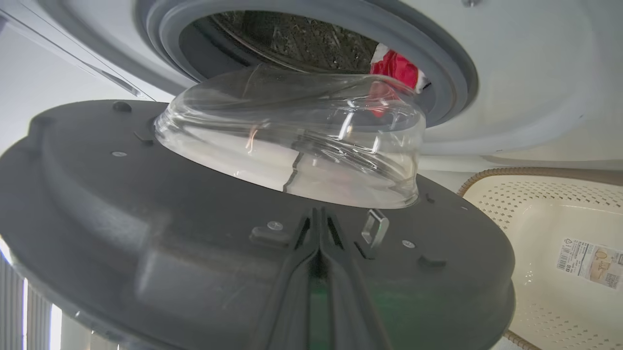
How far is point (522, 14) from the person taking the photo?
0.098m

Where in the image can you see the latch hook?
(375, 227)

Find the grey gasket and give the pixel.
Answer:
(441,67)

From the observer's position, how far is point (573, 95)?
0.486ft

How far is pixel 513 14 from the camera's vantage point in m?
0.100
